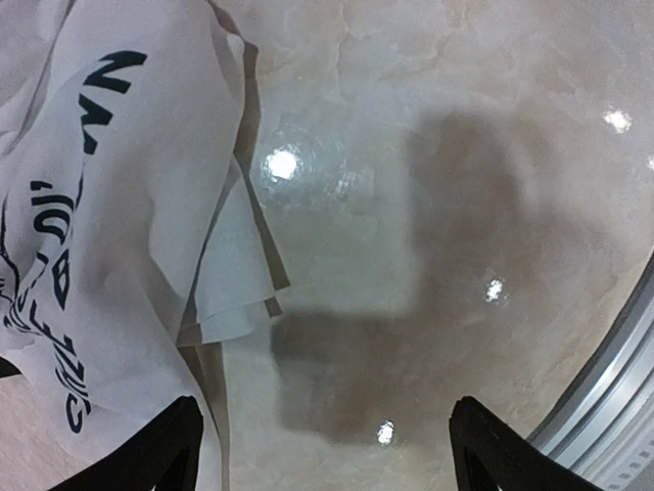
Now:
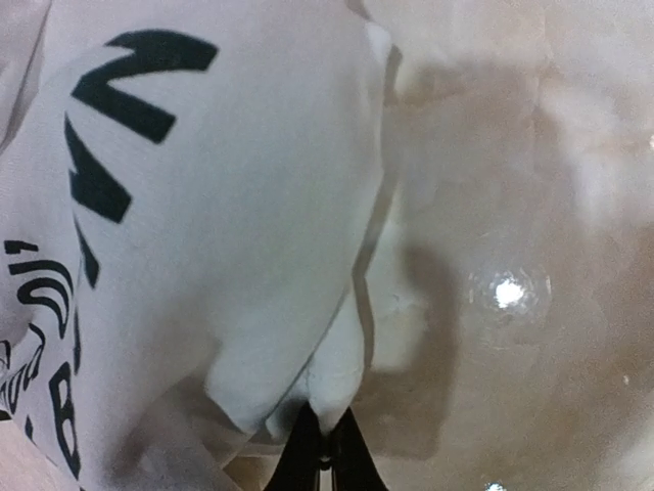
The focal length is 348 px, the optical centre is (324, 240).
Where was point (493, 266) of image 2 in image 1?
[324, 161]
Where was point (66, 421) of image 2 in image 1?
[62, 275]
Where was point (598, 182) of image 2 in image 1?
[392, 97]
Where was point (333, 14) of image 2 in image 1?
[199, 34]
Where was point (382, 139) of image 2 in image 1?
[247, 97]
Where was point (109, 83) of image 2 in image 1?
[102, 75]
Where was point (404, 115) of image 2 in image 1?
[258, 81]
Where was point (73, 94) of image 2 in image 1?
[83, 83]
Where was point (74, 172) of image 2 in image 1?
[85, 114]
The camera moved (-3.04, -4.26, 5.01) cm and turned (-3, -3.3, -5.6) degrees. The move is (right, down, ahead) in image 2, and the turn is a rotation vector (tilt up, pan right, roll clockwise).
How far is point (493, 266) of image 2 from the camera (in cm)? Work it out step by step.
Match in image 1: (324, 161)
Lens distortion: too large to triangulate
Depth by eye ≈ 7.8 cm
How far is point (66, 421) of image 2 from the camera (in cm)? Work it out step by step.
Match in image 1: (62, 275)
Lens distortion: too large to triangulate
Depth by eye ≈ 5.6 cm
